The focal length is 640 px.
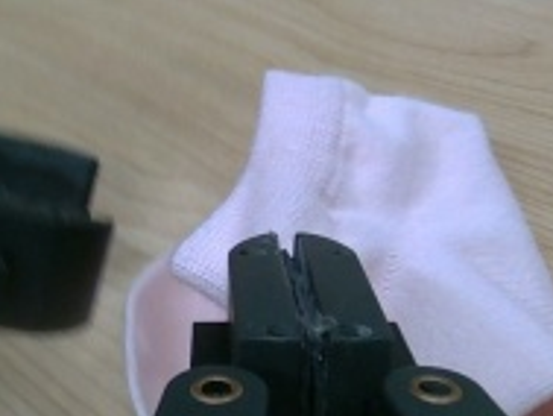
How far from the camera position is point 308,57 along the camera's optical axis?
0.216 meters

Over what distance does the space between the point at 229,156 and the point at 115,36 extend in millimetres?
86

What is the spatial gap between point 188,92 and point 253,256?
0.423 feet

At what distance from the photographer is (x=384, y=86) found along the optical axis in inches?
7.89

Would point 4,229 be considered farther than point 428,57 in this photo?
No

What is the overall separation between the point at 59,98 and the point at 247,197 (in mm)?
118

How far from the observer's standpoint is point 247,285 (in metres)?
0.089

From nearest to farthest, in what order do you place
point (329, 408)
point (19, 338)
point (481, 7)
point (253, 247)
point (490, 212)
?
point (329, 408)
point (253, 247)
point (490, 212)
point (19, 338)
point (481, 7)

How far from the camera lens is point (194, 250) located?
138 mm

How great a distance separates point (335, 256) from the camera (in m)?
0.097

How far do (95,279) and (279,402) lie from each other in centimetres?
5.5

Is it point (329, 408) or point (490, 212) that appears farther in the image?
point (490, 212)

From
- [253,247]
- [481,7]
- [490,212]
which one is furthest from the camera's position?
[481,7]

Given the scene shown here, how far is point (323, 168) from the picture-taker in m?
0.139

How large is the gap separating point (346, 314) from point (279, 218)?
0.179 ft

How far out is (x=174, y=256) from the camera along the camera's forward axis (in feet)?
0.457

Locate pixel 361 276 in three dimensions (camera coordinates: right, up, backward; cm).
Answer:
(1.2, -1.0, -9.1)

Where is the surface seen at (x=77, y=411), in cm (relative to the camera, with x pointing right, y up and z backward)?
(-4.9, -5.0, -14.9)

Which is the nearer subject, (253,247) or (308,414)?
(308,414)

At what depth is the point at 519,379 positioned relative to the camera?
3.77 inches

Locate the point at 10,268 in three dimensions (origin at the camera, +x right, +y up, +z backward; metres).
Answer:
(-0.046, -0.010, -0.107)

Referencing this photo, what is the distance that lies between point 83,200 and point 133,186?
0.100 feet

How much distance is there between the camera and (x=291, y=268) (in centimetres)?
9.9
